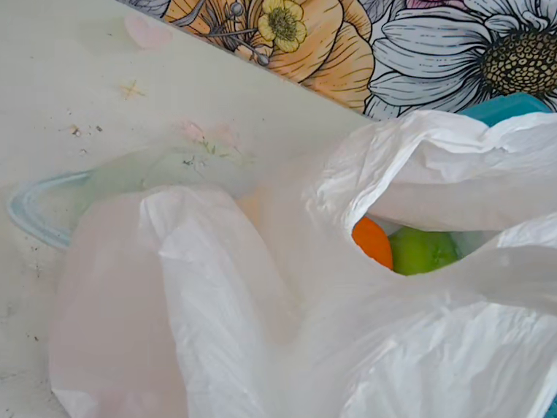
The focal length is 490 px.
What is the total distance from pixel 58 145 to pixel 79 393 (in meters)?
0.214

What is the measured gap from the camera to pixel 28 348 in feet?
1.057

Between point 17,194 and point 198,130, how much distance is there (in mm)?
178

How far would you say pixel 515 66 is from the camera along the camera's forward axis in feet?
1.913

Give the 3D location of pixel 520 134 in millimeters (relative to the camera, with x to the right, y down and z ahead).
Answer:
(122, -34, 249)

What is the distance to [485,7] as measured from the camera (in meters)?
0.547

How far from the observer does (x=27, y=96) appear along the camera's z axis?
44.7 cm

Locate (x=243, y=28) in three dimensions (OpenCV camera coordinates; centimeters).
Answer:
(-4.1, -19.9, 60.8)

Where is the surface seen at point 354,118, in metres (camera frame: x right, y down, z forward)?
(0.094, -0.102, 0.614)

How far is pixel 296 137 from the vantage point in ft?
1.803

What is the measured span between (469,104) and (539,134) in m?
0.402

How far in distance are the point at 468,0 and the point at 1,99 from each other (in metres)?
0.470

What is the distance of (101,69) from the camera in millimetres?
500

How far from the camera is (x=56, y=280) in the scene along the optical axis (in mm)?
356

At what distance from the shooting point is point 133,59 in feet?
1.726

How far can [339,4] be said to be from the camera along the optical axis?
0.572 metres
